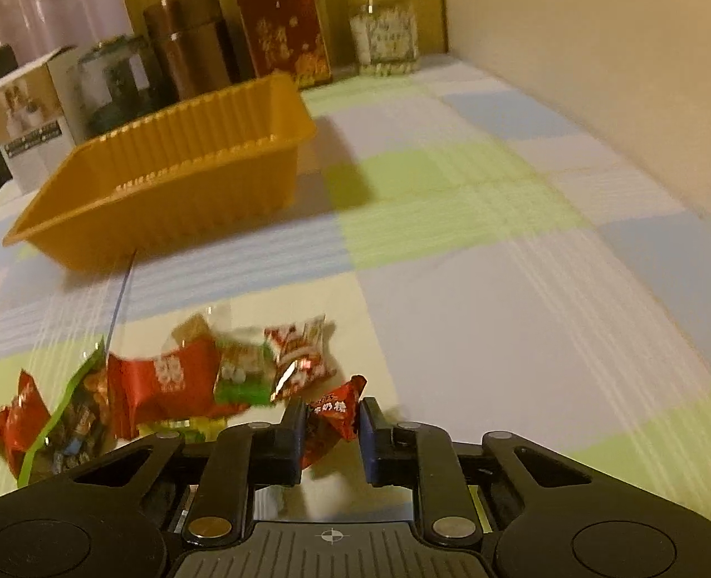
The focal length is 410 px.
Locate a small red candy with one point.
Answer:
[332, 415]

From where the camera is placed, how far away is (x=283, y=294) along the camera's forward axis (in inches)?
10.07

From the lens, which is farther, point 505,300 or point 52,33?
point 52,33

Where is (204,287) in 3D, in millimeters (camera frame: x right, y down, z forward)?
(-103, -2, 271)

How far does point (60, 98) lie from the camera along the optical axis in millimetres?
430

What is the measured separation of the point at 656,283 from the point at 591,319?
0.07 metres

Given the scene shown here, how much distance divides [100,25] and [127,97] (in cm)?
103.5

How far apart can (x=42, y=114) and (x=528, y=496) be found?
65.8 centimetres

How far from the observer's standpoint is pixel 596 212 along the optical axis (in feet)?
0.92

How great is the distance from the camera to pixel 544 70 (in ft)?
1.39

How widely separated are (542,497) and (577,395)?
140mm

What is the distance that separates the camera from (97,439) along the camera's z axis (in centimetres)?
17.8

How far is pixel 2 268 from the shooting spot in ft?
1.13

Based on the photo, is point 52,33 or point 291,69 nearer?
point 291,69

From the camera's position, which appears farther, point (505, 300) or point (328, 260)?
point (328, 260)

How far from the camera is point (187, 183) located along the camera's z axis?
0.28m

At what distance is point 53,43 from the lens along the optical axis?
1.00 m

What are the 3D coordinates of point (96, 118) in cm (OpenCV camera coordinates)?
(-37.6, -25.8, 49.1)
